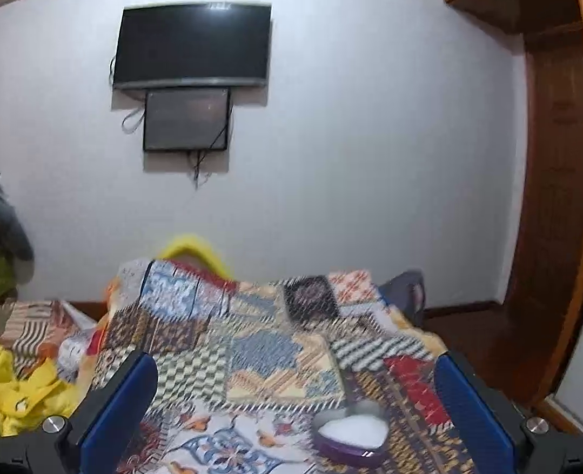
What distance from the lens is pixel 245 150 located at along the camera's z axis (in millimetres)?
1541

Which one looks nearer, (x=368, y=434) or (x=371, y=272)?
(x=368, y=434)

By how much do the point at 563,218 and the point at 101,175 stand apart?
2.544 metres

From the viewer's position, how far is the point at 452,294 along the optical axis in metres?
1.995

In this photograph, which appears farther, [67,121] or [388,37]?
[388,37]

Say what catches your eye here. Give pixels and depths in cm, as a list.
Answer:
- patchwork bedspread (241, 360): 50.2 cm
- purple heart-shaped box (352, 439): 33.3 cm

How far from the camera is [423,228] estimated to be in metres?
1.826

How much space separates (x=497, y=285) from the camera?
6.818 feet

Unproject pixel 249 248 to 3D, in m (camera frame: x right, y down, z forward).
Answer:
(-0.210, 0.055, 1.647)

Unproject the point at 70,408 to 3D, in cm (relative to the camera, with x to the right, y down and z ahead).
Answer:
(-41.0, 30.5, 44.9)

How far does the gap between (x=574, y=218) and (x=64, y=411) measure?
2299 millimetres

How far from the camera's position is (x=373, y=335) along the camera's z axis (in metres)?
0.793

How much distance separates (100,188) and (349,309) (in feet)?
4.264

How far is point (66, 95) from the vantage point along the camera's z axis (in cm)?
127.7

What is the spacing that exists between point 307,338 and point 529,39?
8.035 feet

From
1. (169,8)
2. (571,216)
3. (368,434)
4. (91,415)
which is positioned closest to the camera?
(91,415)

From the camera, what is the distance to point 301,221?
65.83 inches

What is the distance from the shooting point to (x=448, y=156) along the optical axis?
1.760m
